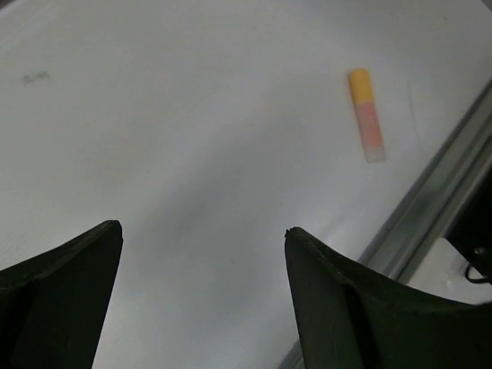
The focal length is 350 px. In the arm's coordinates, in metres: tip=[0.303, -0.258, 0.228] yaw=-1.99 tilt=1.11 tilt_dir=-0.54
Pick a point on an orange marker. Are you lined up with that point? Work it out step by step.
Orange marker: at (360, 80)
Where the gripper would land, going straight down: (159, 252)
Offset right in the picture ≈ 0.232 m
Offset up in the picture ≈ 0.211 m
Picture right, in the arm's axes = (cos(yaw), sin(yaw)) = (cos(-1.99), sin(-1.99)) = (-0.407, -0.913)
Picture up, in the arm's axes = (-sin(yaw), cos(yaw)) = (0.913, -0.407)
Move = offset right × picture right + offset up × picture up = 0.232 × (-0.407, -0.913) + 0.211 × (0.913, -0.407) = (0.098, -0.298) m
Target = tip + move = (0.303, -0.258) + (0.098, -0.298) = (0.401, -0.556) m
Length of the move = √(0.098² + (-0.298)²) = 0.314 m
Lined up (within 0.02 m)? 0.314 ≥ 0.02, so no
